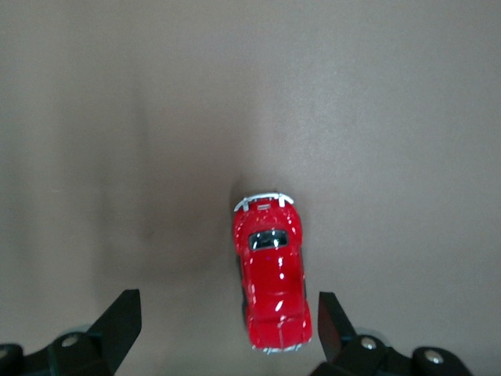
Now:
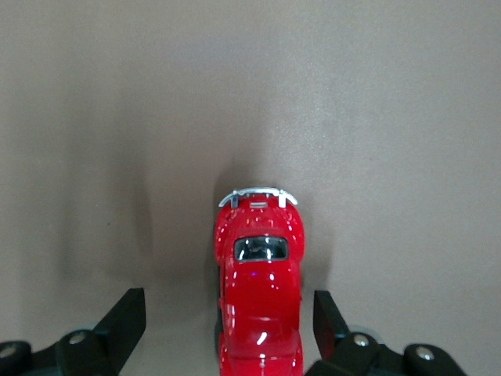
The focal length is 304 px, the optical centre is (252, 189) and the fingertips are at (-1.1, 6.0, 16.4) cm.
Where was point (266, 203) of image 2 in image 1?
[270, 204]
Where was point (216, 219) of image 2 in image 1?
[233, 221]
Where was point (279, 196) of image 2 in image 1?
[279, 198]
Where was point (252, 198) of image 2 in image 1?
[258, 202]
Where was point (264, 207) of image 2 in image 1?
[268, 208]
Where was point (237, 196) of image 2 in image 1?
[247, 201]
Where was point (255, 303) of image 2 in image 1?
[269, 280]
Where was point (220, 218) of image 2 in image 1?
[236, 219]
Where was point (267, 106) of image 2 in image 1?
[262, 129]
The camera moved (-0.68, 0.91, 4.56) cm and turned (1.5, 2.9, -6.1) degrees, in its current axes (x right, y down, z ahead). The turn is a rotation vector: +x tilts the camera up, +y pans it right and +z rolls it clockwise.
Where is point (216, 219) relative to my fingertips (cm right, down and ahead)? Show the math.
Match in image 1: (233, 221)
Lens distortion: small
Corrected for the turn = (233, 221) rotated by (-1.5, -2.9, 6.1) degrees = (214, 226)
Disparity in y = 226 - 219 = 7 px, too small to triangulate
Depth by eye: about 15.3 cm
Right of the camera = (x - centre x) * depth / focal length = (216 - 252) * 15.3 / 304 = -1.8 cm
Down from the camera = (y - centre y) * depth / focal length = (219 - 189) * 15.3 / 304 = 1.5 cm
From the fingertips = (right, down, depth) - fingertips = (-1.8, 1.5, 15.3) - (-1.1, 6.0, 16.4) = (-0.7, -4.5, -1.1) cm
Would the fingertips close on that exact spot? no
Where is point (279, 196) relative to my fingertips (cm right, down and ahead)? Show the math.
Match in image 1: (279, 198)
Lens distortion: small
Corrected for the turn = (279, 198) rotated by (-1.5, -2.9, 6.1) degrees = (262, 208)
Disparity in x = 262 - 279 = -17 px
Pixels from centre = 262 - 252 = 10 px
Depth = (focal length * move right - pixels from centre * move ahead) / disparity = (304 * (-0.68) - 10 * 4.56) / (-17) = (-206.72 - 45.6) / (-17) = -252.32 / (-17) = 14.8 cm
Right of the camera = (x - centre x) * depth / focal length = (279 - 252) * 14.8 / 304 = 1.3 cm
Down from the camera = (y - centre y) * depth / focal length = (196 - 189) * 14.8 / 304 = 0.3 cm
From the fingertips = (right, down, depth) - fingertips = (1.3, 0.3, 14.8) - (-1.1, 6.0, 16.4) = (2.4, -5.7, -1.6) cm
Would the fingertips close on that exact spot? no
